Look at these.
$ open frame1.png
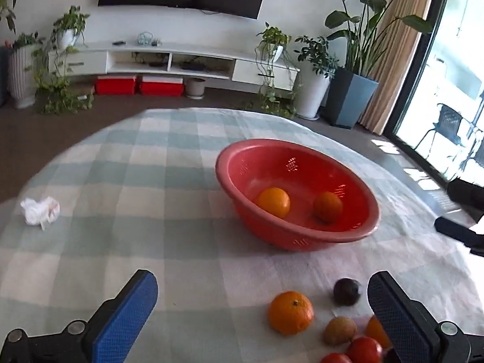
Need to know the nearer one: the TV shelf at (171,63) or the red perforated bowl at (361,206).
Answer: red perforated bowl
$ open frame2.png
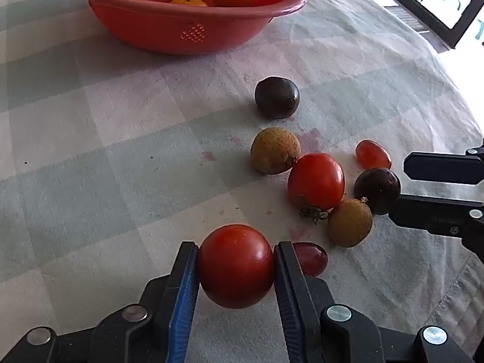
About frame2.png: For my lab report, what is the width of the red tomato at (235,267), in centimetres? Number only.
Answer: 2.7
